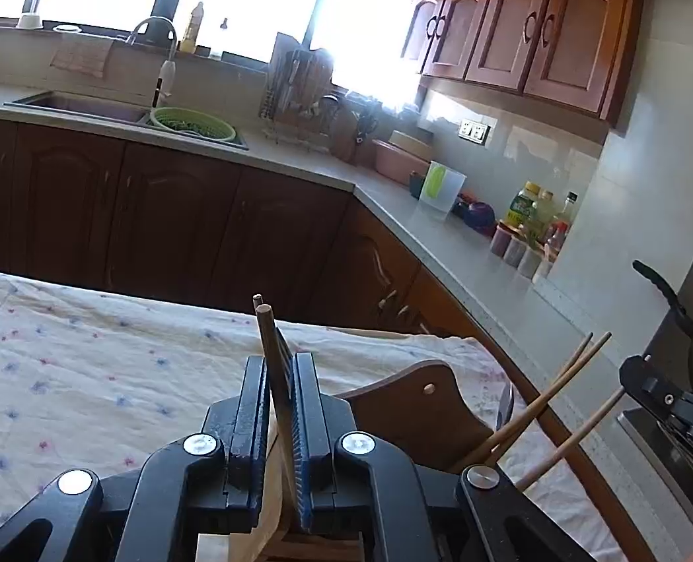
> What's the range from the camera to point x=384, y=118? A rough figure will do.
175 centimeters.
> Distance, point x=36, y=261 to point x=384, y=118? A rough figure will do.
153 centimeters.
> Give the depth of point x=72, y=96 relative to the camera. A rough figure will do.
119 centimeters.
